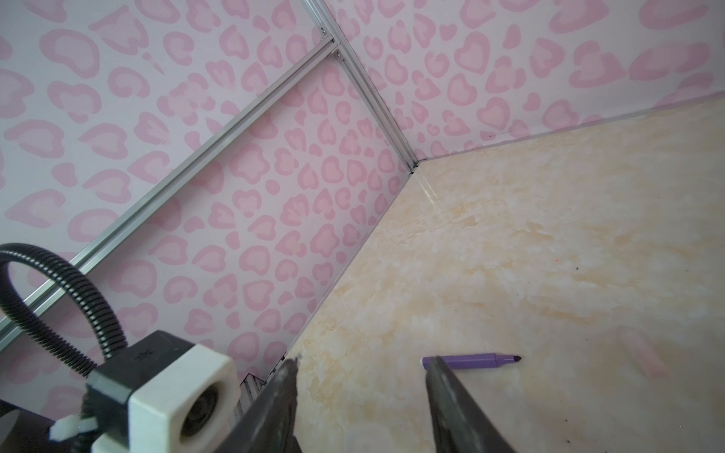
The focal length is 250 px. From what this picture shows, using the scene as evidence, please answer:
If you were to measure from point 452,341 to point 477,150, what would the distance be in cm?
45.3

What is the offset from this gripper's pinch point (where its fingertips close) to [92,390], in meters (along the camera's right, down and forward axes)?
(-0.103, 0.009, 0.004)

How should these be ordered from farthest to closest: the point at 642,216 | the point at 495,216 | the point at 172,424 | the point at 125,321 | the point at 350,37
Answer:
the point at 350,37 > the point at 125,321 > the point at 495,216 > the point at 642,216 > the point at 172,424

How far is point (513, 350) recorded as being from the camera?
0.299 meters

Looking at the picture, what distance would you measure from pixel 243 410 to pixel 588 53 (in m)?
0.891

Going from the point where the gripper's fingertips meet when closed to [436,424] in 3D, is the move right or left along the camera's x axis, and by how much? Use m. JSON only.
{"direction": "right", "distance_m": 0.026}

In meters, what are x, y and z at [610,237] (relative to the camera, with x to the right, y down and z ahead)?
(0.308, 0.011, 0.313)

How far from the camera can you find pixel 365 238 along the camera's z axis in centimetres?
77.4

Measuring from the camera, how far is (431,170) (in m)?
0.703

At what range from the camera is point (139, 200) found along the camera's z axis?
458 millimetres

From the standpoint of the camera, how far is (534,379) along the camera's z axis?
27.0 centimetres

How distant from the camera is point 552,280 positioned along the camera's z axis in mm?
323

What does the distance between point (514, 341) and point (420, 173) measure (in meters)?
0.507

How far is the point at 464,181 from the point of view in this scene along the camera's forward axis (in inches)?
22.58

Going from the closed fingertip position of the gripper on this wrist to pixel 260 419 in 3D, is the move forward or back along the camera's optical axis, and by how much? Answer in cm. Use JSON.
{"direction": "back", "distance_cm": 2.9}

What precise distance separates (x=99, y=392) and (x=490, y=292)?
393 mm

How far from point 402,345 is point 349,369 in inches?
4.16

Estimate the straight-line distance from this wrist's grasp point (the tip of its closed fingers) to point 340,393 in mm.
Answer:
378

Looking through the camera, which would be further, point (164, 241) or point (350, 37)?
point (350, 37)

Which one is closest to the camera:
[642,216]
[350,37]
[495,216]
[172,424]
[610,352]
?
[172,424]

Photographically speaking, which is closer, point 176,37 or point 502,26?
point 502,26

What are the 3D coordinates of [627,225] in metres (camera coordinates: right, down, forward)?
(0.325, -0.002, 0.309)

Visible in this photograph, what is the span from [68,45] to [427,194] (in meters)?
0.725

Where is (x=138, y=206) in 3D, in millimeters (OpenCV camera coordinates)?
(-401, -35, 457)

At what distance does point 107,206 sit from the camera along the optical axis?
466 mm

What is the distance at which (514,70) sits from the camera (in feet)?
1.621
